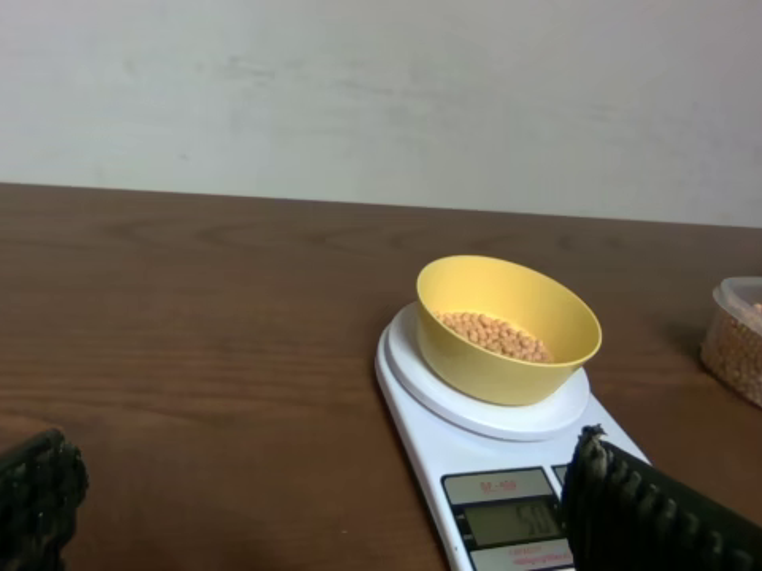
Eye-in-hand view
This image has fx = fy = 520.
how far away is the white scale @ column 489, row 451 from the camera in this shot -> Around 0.302 meters.
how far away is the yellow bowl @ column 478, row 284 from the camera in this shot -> Around 0.384 meters.
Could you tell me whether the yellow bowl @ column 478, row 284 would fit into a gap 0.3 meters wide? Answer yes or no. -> Yes.
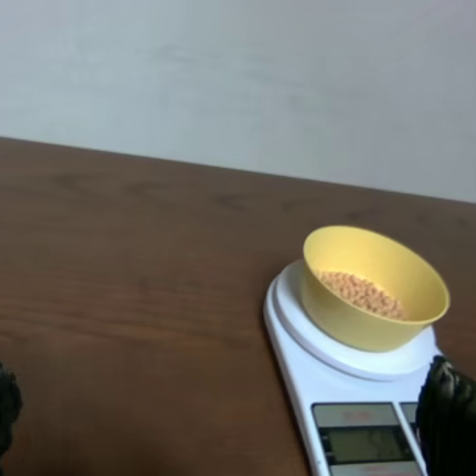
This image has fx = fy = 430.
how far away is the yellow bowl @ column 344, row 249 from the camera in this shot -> Around 0.394 meters.
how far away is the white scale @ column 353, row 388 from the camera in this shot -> Around 0.314 meters.
